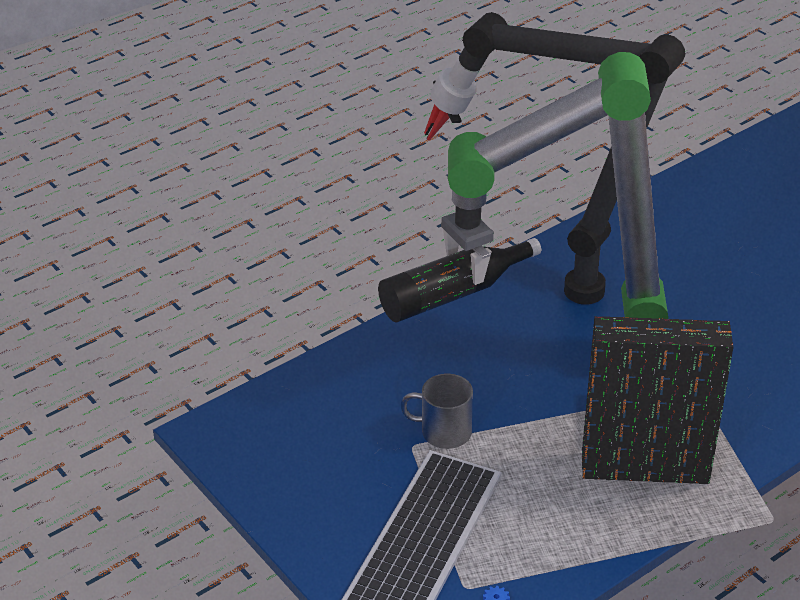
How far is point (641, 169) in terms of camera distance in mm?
2422

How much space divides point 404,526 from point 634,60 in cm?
82.1

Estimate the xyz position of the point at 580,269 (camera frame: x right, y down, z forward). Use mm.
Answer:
(338, -57, 2832)

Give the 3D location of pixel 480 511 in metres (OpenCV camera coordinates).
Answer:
(0.131, 0.343, 2.455)

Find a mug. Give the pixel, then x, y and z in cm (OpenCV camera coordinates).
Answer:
(444, 410), at (7.4, 18.4, 252.2)

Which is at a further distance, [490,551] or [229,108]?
[229,108]

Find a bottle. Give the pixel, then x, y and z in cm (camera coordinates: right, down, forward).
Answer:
(446, 280), at (7.8, -3.3, 254.6)

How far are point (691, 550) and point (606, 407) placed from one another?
46.04 inches

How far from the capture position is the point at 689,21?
527.6cm

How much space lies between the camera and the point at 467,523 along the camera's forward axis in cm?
243.3

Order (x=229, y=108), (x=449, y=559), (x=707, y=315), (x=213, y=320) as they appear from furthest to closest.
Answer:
(x=229, y=108) > (x=213, y=320) > (x=707, y=315) > (x=449, y=559)

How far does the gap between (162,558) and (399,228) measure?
4.406ft

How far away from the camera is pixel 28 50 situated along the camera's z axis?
17.000 ft

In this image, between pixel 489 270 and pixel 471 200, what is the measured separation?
163mm

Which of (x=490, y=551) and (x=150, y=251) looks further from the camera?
(x=150, y=251)

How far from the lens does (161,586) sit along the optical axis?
3.397 metres

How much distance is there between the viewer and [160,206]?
14.728 feet

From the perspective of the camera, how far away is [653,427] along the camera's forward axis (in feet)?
7.985

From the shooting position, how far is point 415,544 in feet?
7.864
